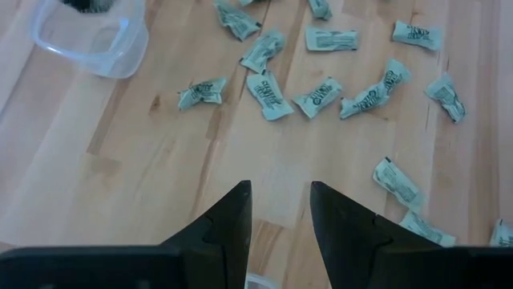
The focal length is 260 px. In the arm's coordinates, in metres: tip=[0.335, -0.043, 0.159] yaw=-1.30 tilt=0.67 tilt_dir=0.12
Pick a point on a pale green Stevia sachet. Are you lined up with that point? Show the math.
Pale green Stevia sachet: pixel (313, 101)
Where the gripper would land if lowered vertically: (251, 214)
Error right in the image: about 0.062 m
Error up in the image: about 0.115 m
Image right, in the arm's axes = (cos(yaw), sin(yaw)) = (cos(-1.30), sin(-1.30)) = (0.267, -0.964)
Image up, in the arm's axes = (-sin(yaw), cos(yaw)) = (0.964, 0.267)
Move = error right * image right + error up * image up = 0.062 * (0.267, -0.964) + 0.115 * (0.964, 0.267) = (0.127, -0.029) m
New position = tip + move = (0.335, -0.043) + (0.127, -0.029) = (0.462, -0.072) m
Distance to move = sqrt(0.127^2 + (-0.029)^2) = 0.130 m
Lined up (within 0.02 m)? 0.130 >= 0.02, so no
